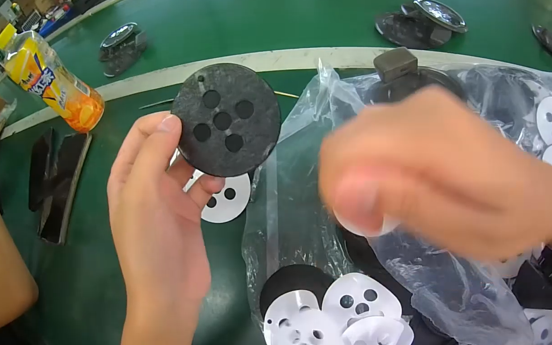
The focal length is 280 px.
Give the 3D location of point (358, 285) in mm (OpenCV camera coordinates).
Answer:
(62, 87, 197)

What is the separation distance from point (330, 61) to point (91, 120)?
1.129 ft

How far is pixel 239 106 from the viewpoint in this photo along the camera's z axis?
148mm

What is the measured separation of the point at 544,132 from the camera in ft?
0.598

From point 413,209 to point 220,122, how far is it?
0.361 ft

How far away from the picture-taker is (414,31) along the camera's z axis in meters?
0.311

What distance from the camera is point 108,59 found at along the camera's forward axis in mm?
432

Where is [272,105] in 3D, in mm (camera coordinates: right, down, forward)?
(-2, -36, 148)

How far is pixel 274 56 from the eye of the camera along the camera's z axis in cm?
32.8

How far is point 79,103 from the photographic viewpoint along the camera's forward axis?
31.7 centimetres

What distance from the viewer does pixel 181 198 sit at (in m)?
0.180

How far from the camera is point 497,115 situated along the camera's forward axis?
19.7 cm

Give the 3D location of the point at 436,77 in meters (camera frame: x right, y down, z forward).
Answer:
(0.160, -0.100, 0.238)

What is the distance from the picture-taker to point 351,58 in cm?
30.2
